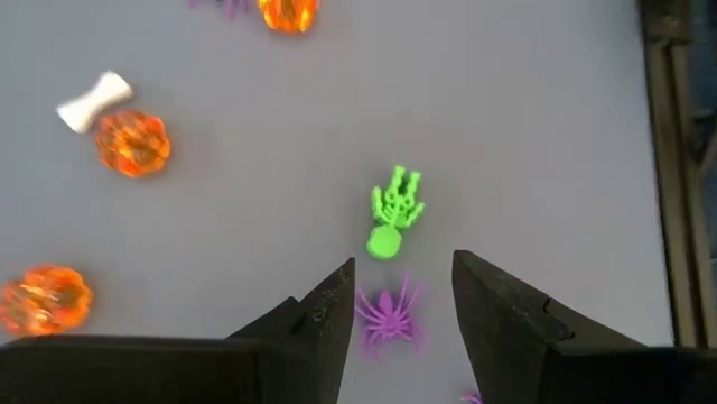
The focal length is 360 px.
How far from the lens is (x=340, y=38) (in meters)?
0.151

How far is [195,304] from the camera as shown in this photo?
12.7 cm

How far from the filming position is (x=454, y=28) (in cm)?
16.0

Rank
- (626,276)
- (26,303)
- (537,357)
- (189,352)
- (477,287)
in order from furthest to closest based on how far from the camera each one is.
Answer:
1. (626,276)
2. (26,303)
3. (477,287)
4. (537,357)
5. (189,352)

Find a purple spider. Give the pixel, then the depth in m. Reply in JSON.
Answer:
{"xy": [391, 318], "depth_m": 0.135}

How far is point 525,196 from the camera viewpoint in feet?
0.498

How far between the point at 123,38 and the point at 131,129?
0.129ft

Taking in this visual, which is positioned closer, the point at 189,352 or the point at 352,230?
the point at 189,352

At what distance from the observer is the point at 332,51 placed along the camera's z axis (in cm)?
15.0

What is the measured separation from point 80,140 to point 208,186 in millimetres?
49

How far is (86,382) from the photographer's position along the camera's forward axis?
36 millimetres

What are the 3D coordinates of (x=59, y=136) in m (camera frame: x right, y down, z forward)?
(-0.109, -0.025, 0.130)

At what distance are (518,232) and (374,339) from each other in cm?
7.2

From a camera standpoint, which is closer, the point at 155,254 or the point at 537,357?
the point at 537,357

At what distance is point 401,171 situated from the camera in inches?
5.31

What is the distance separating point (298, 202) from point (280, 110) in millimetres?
37

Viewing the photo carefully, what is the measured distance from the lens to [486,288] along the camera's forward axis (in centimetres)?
8.1

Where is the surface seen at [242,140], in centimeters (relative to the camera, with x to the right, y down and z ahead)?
(-4.6, -2.5, 13.9)
